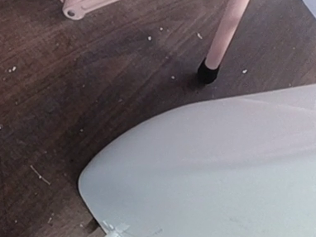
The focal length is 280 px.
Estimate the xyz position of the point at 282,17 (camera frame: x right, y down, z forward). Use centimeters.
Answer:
(21.8, -17.7, 43.4)

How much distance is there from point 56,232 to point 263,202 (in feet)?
0.453

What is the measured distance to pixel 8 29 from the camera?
0.197 m

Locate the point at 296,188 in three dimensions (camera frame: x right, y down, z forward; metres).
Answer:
(0.043, 0.021, 0.077)

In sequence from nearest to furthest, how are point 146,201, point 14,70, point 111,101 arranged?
point 146,201, point 14,70, point 111,101

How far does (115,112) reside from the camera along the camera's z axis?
8.58 inches

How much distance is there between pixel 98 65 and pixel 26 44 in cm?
6.1

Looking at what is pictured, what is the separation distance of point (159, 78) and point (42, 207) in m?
0.149

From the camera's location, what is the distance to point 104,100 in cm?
21.7

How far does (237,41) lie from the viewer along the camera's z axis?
1.095 feet

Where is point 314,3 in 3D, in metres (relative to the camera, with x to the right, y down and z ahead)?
(0.357, -0.264, 0.531)

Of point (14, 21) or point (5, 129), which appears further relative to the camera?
point (14, 21)

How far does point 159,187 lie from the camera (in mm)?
114

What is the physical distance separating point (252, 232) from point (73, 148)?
0.138 meters

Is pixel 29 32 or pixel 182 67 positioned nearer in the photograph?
pixel 29 32

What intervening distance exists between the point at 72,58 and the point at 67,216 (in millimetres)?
124

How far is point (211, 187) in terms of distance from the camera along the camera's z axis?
9.7cm

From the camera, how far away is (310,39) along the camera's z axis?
468 mm

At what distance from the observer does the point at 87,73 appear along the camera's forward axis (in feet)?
0.716

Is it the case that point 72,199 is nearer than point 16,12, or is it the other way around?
point 72,199

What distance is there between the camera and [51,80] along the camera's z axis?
201 millimetres

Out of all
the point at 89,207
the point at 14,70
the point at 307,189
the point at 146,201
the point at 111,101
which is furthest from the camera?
the point at 111,101

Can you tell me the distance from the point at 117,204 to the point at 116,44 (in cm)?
15.1
